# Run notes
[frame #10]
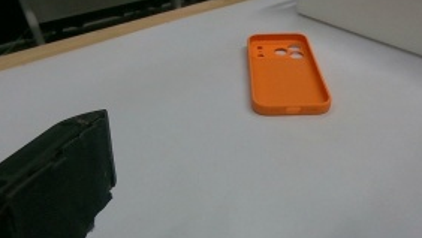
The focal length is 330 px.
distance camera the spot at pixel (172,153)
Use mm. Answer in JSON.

{"result_mm": 266}

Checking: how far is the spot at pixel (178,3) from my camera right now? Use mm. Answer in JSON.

{"result_mm": 1925}

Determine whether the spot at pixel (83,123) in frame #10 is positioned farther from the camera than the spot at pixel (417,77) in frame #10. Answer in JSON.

{"result": false}

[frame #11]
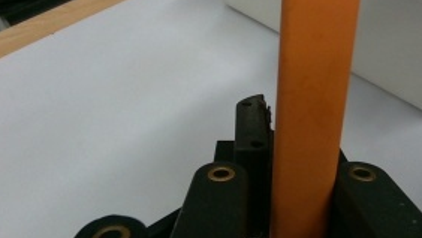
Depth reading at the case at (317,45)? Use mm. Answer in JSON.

{"result_mm": 59}

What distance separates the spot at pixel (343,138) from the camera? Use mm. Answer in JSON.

{"result_mm": 242}

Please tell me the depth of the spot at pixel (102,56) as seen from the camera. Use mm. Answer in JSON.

{"result_mm": 345}

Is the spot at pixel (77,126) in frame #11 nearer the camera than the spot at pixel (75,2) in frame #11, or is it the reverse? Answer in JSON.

{"result": "spot at pixel (77,126) in frame #11"}

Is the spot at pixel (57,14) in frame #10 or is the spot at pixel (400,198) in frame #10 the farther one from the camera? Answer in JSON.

{"result": "spot at pixel (57,14) in frame #10"}

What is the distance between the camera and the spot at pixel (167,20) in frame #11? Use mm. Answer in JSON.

{"result_mm": 375}

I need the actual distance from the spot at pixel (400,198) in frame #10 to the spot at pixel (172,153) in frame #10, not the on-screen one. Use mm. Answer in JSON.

{"result_mm": 171}

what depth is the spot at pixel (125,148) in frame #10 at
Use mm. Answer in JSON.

{"result_mm": 275}

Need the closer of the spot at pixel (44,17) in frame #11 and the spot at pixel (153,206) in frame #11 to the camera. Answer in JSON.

{"result": "spot at pixel (153,206) in frame #11"}

